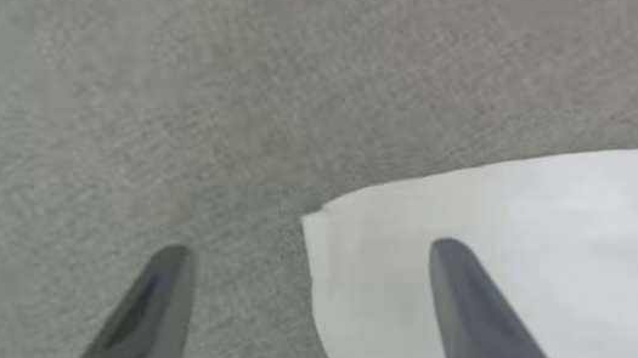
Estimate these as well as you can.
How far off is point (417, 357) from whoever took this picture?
~165 millimetres
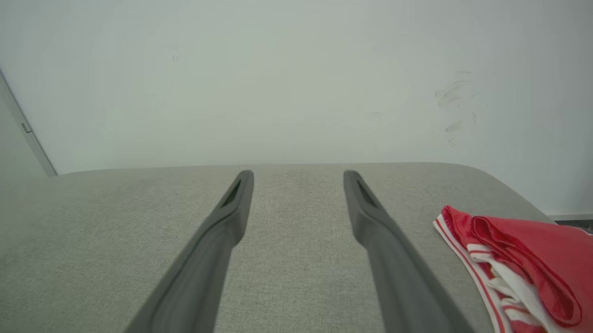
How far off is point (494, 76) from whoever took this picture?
~547 millimetres
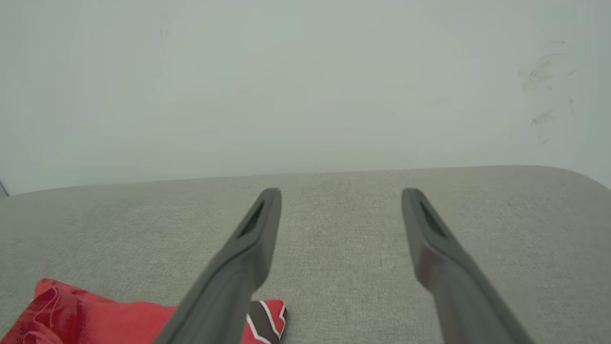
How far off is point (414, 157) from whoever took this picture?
~650 millimetres
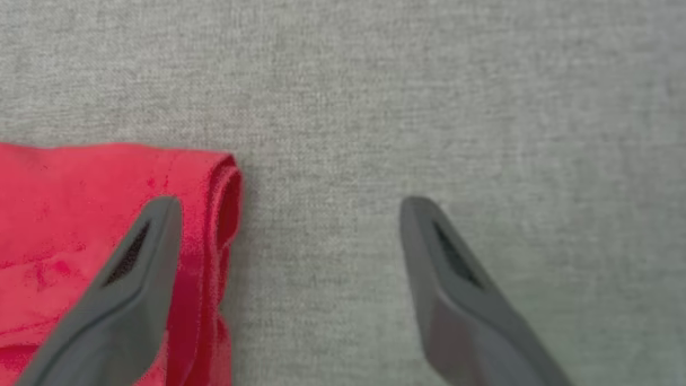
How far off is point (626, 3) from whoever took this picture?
~144 millimetres
